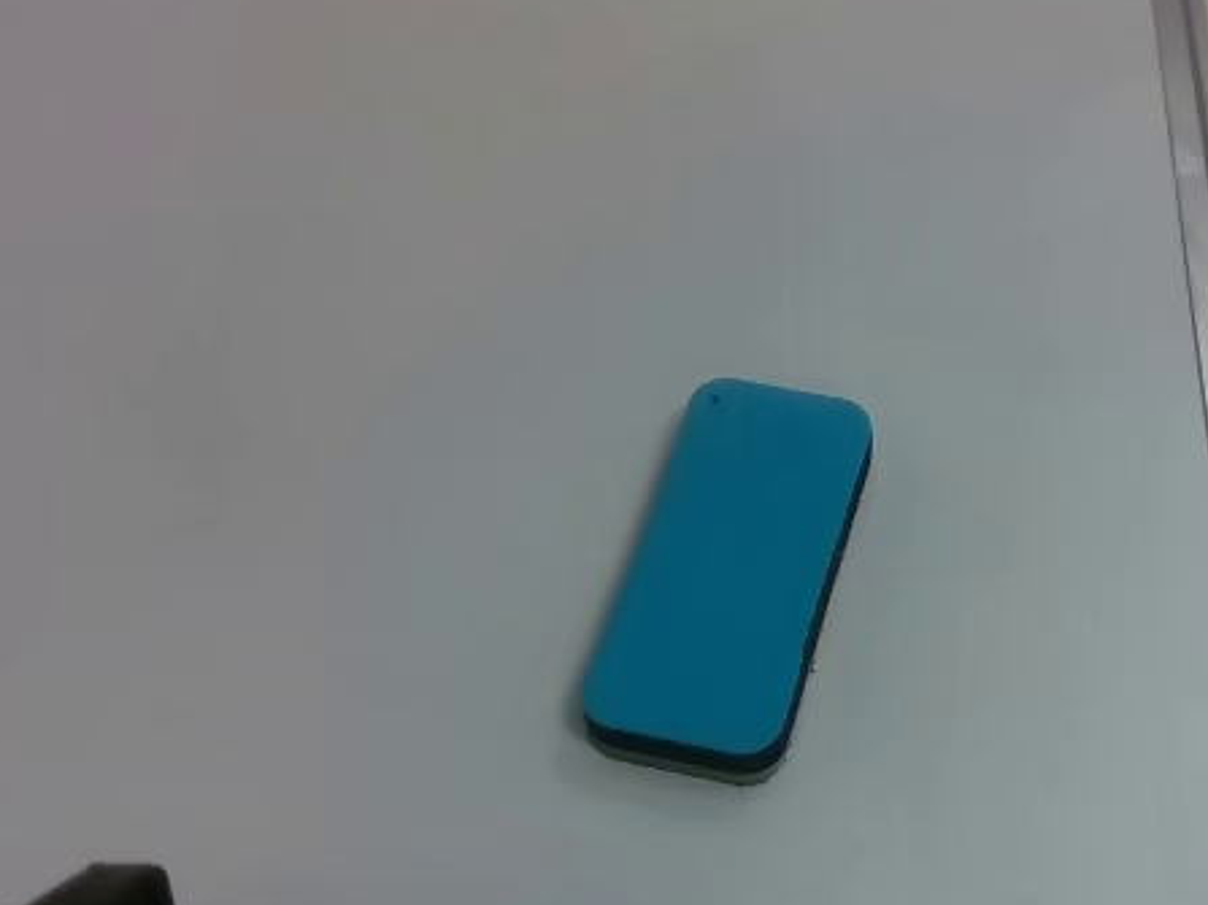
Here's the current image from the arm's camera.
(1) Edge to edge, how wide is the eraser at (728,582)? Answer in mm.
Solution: 51 mm.
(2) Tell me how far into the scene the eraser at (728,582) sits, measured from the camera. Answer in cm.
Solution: 40.5 cm.
